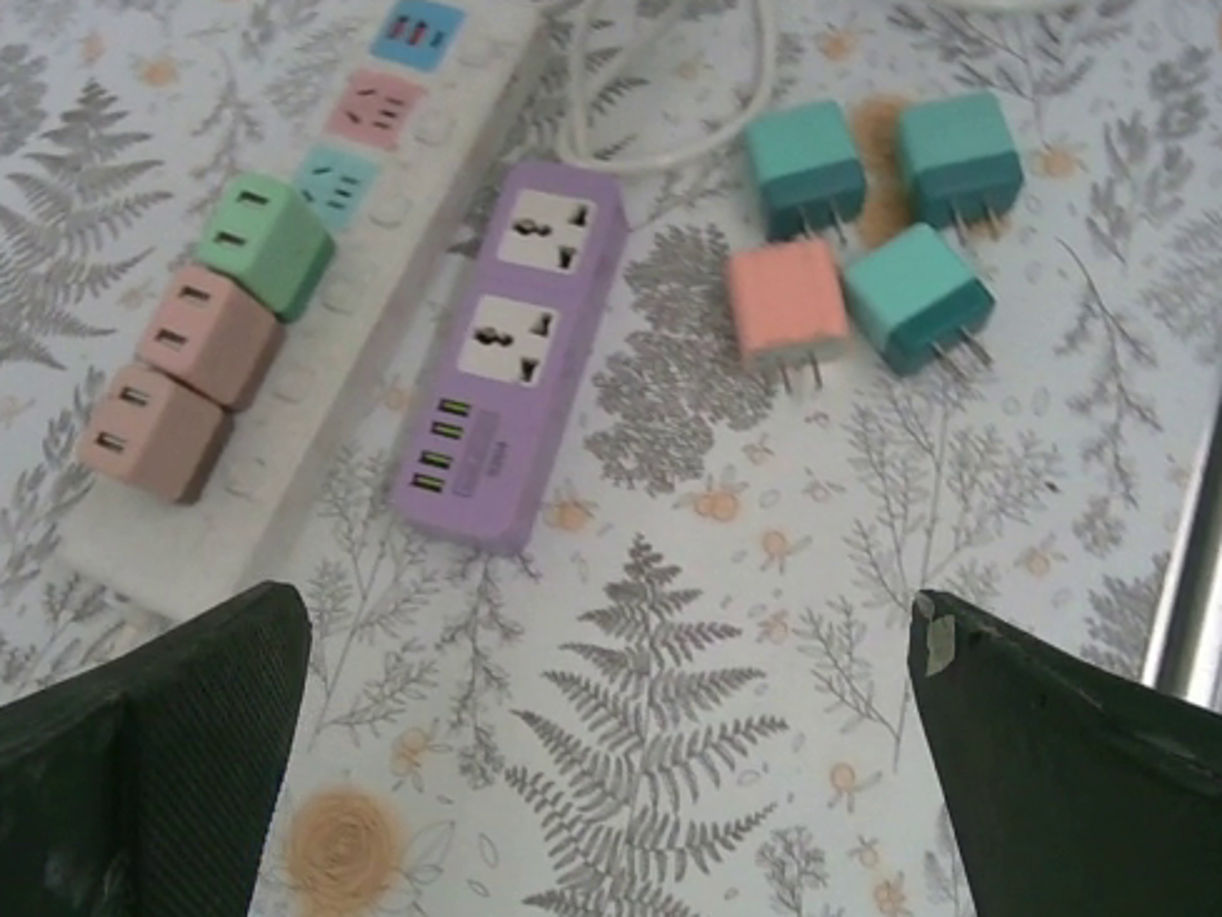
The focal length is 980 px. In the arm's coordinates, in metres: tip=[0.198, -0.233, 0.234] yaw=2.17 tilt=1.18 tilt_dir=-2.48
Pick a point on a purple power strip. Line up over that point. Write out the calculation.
Purple power strip: at (511, 343)
Going straight down, the gripper lands at: (703, 715)
Offset right in the picture ≈ -0.070 m
Offset up in the picture ≈ 0.142 m
Picture right, in the arm's axes = (cos(yaw), sin(yaw)) = (cos(2.17), sin(2.17)) = (-0.564, 0.826)
Picture up, in the arm's axes = (-sin(yaw), cos(yaw)) = (-0.826, -0.564)
Move = offset right × picture right + offset up × picture up = -0.070 × (-0.564, 0.826) + 0.142 × (-0.826, -0.564) = (-0.078, -0.138) m
Target = tip + move = (0.198, -0.233) + (-0.078, -0.138) = (0.120, -0.371) m
Length of the move = √((-0.078)² + (-0.138)²) = 0.159 m
Lined up already (within 0.02 m)? 0.159 ≥ 0.02, so no
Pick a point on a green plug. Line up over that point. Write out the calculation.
Green plug: at (261, 246)
Going straight down, the gripper lands at: (703, 715)
Offset right in the picture ≈ -0.153 m
Offset up in the picture ≈ 0.164 m
Picture right, in the arm's axes = (cos(yaw), sin(yaw)) = (cos(2.17), sin(2.17)) = (-0.564, 0.826)
Picture up, in the arm's axes = (-sin(yaw), cos(yaw)) = (-0.826, -0.564)
Move = offset right × picture right + offset up × picture up = -0.153 × (-0.564, 0.826) + 0.164 × (-0.826, -0.564) = (-0.049, -0.219) m
Target = tip + move = (0.198, -0.233) + (-0.049, -0.219) = (0.149, -0.452) m
Length of the move = √((-0.049)² + (-0.219)²) = 0.224 m
Lined up already (within 0.02 m)? 0.224 ≥ 0.02, so no
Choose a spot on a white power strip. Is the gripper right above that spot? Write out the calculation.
White power strip: at (376, 113)
Going straight down, the gripper lands at: (703, 715)
Offset right in the picture ≈ -0.132 m
Offset up in the picture ≈ 0.254 m
Picture right, in the arm's axes = (cos(yaw), sin(yaw)) = (cos(2.17), sin(2.17)) = (-0.564, 0.826)
Picture up, in the arm's axes = (-sin(yaw), cos(yaw)) = (-0.826, -0.564)
Move = offset right × picture right + offset up × picture up = -0.132 × (-0.564, 0.826) + 0.254 × (-0.826, -0.564) = (-0.135, -0.252) m
Target = tip + move = (0.198, -0.233) + (-0.135, -0.252) = (0.063, -0.485) m
Length of the move = √((-0.135)² + (-0.252)²) = 0.286 m
Lined up (within 0.02 m)? 0.286 ≥ 0.02, so no
